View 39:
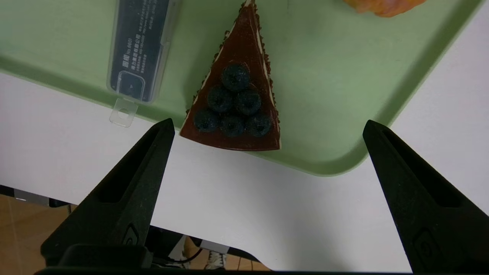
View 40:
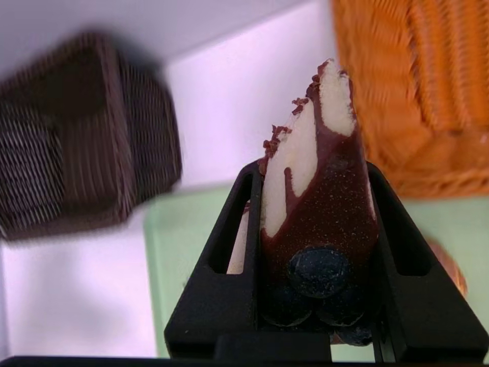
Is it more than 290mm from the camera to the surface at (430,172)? No
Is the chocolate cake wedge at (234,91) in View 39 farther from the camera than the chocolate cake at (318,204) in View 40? Yes
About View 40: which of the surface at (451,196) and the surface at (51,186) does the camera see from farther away surface at (51,186)
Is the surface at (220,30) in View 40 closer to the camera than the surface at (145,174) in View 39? No
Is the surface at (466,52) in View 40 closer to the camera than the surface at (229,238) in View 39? Yes
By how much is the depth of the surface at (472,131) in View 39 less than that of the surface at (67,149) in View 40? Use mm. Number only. 310
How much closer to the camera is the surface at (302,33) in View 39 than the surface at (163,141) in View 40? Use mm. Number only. 207
